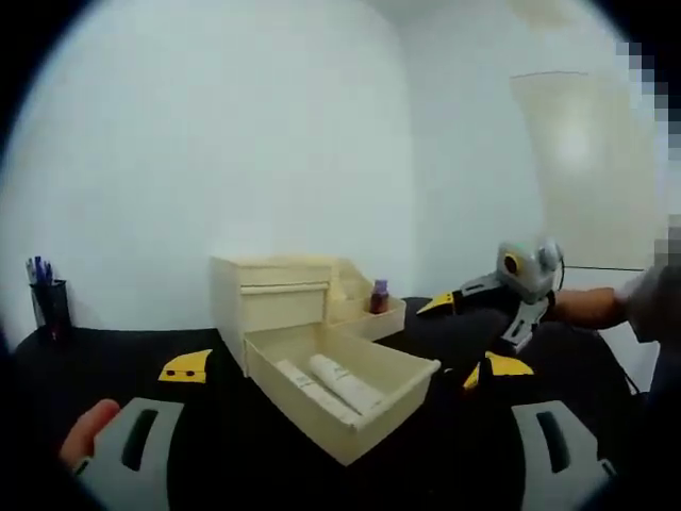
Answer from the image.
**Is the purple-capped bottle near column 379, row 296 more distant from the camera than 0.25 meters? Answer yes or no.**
Yes

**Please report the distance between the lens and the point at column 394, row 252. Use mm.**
781 millimeters

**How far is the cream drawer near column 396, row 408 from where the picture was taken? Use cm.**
15.0 centimeters

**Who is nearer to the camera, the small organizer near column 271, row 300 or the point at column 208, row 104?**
The small organizer near column 271, row 300

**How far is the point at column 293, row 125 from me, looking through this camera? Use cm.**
48.8 centimeters

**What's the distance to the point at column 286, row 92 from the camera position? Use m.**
0.465 meters

